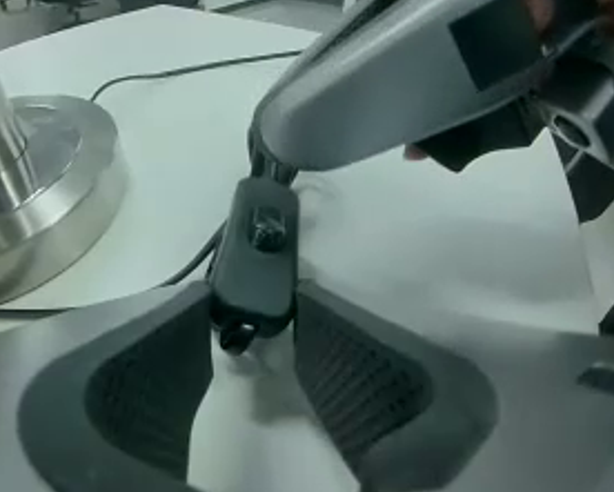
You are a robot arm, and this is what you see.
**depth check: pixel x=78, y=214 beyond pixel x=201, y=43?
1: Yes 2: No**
2

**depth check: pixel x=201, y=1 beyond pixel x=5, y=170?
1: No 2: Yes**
2

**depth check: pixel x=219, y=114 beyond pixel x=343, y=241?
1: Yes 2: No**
1

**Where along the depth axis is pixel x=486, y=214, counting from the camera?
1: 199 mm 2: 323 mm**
1

